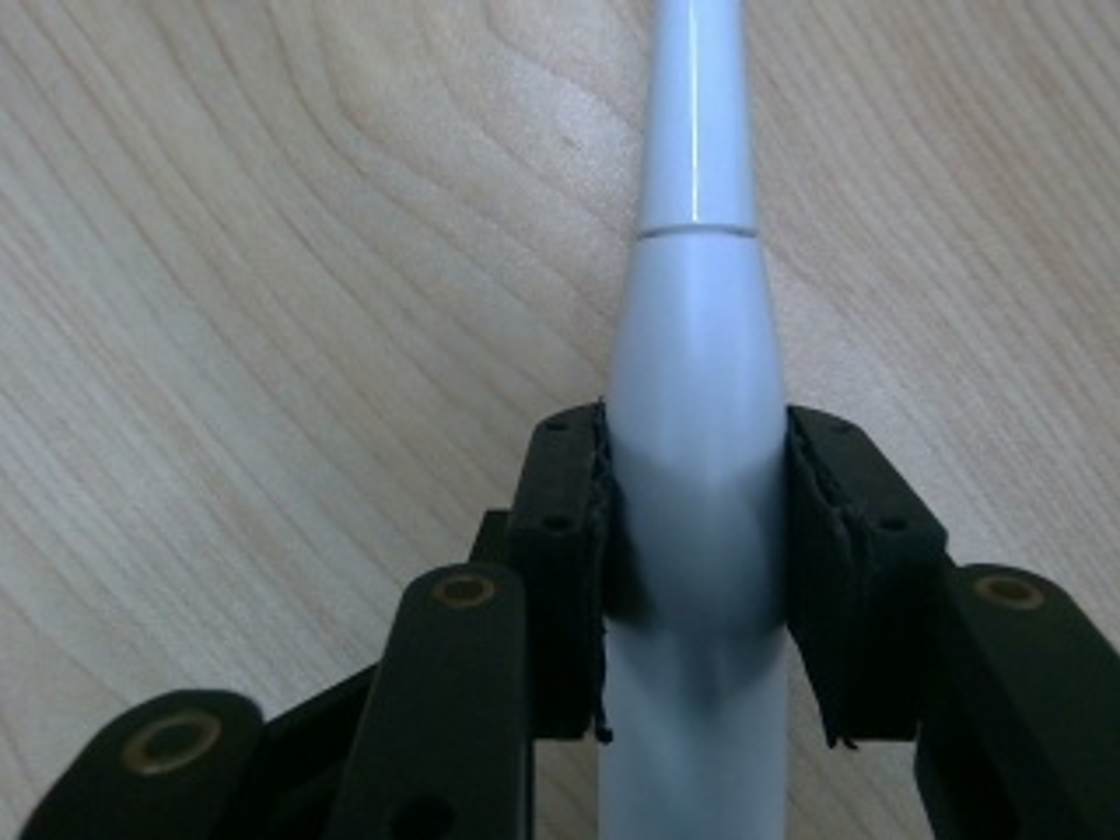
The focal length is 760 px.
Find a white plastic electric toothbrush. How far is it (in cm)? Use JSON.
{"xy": [694, 642], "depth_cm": 8.5}
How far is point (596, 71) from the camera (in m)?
0.111
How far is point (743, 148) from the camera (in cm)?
8.6
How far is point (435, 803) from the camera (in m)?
0.048
